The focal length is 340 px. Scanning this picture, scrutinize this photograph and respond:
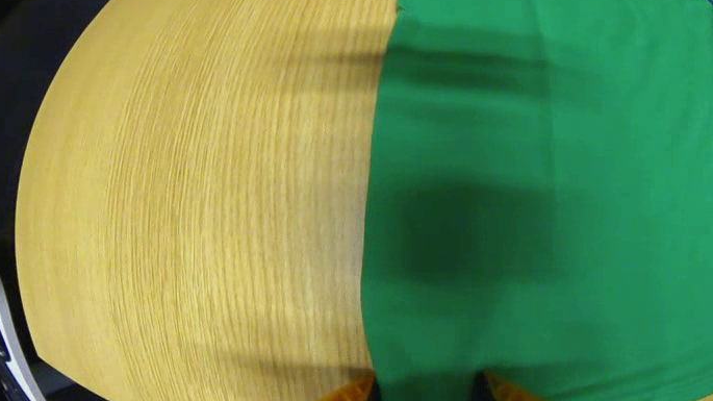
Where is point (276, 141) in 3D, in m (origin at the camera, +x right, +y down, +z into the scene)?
(-0.038, -0.031, 0.150)

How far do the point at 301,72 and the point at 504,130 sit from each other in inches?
3.96

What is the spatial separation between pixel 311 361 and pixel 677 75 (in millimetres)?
271

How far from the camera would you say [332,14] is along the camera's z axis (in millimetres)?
159

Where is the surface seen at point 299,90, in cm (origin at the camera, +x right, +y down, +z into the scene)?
(-3.0, -6.0, 15.2)

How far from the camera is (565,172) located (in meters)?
0.121

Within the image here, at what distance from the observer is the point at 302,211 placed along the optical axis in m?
0.142

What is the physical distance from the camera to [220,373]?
5.52 inches

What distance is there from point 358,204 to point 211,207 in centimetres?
7.3

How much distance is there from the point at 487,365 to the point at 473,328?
2.0cm

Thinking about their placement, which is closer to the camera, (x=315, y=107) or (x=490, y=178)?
(x=490, y=178)

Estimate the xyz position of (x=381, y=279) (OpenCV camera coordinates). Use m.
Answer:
(0.009, 0.036, 0.130)

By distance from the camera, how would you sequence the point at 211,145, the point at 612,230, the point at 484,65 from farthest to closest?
the point at 211,145
the point at 484,65
the point at 612,230

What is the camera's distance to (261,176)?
0.148 metres

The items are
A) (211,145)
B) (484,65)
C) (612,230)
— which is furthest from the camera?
(211,145)

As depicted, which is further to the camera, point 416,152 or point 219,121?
point 219,121

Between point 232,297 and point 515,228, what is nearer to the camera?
point 515,228

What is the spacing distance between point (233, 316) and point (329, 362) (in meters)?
0.052

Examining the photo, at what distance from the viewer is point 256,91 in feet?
0.512

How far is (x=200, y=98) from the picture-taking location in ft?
0.526

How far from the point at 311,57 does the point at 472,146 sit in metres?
0.094

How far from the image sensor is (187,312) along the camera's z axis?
14.7 cm

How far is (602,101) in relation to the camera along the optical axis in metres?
0.123
